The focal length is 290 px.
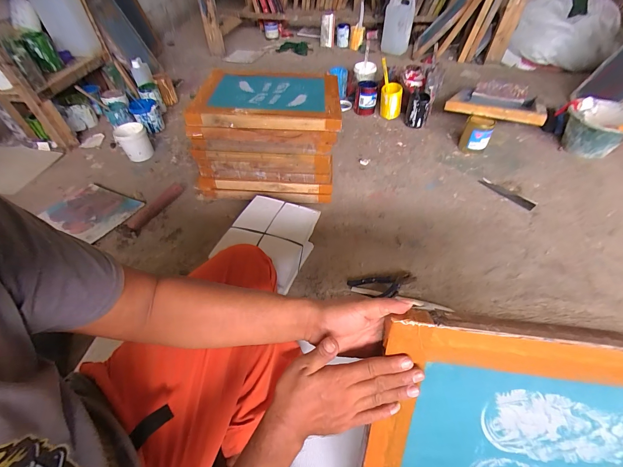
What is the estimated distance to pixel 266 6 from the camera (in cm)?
202.5

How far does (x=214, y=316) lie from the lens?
1.259ft

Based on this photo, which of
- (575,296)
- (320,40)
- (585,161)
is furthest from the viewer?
(320,40)

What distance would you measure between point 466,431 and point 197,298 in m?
0.390

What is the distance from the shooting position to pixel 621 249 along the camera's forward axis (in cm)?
85.3

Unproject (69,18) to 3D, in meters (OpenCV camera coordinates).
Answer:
(-0.982, -0.876, 1.172)

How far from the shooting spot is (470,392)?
13.91 inches

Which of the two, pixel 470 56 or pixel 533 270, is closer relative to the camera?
pixel 533 270

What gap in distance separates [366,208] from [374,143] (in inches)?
15.65

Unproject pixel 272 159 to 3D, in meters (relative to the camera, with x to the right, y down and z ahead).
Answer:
(-0.125, -0.239, 0.929)

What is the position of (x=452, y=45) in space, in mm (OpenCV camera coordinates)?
(839, -1122, 1724)

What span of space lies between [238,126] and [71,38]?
1.024 metres

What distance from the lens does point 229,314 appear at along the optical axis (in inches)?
15.07

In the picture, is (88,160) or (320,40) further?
(320,40)

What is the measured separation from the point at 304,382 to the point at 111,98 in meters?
1.421

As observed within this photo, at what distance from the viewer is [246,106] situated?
2.955 ft

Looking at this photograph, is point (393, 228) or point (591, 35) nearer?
point (393, 228)

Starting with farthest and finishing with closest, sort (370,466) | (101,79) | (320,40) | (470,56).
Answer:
1. (320,40)
2. (470,56)
3. (101,79)
4. (370,466)

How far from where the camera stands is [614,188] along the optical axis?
3.240ft

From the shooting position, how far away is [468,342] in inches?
13.10

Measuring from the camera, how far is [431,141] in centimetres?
126.7

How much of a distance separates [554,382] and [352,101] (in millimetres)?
1455

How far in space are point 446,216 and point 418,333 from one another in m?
0.758
